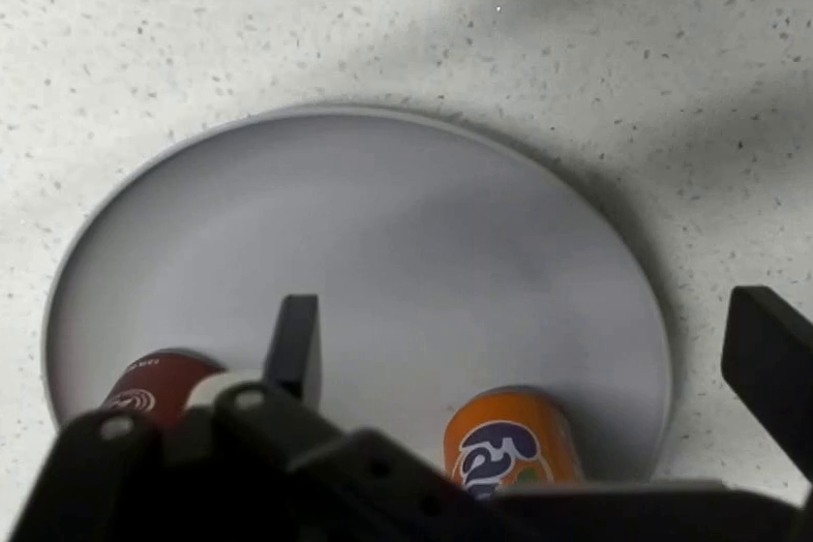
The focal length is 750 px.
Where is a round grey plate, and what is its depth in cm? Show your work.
Location: (362, 206)
Endpoints: (73, 247), (661, 318)
Size in the image = √((661 - 73)² + (318 - 247)²) = 592 px
Real size ≈ 23.5 cm
Distance = focal length · real size / size in the image = 750 · 23.5 / 592 = 29.8 cm
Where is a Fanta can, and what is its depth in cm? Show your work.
Location: (510, 449)
Endpoints: (444, 451), (569, 429)
Size in the image = √((569 - 444)² + (451 - 429)²) = 127 px
Real size ≈ 5.3 cm
Distance = focal length · real size / size in the image = 750 · 5.3 / 127 = 31.3 cm
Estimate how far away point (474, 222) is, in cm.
29.4
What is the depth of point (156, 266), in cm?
31.0
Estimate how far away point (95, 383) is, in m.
0.33
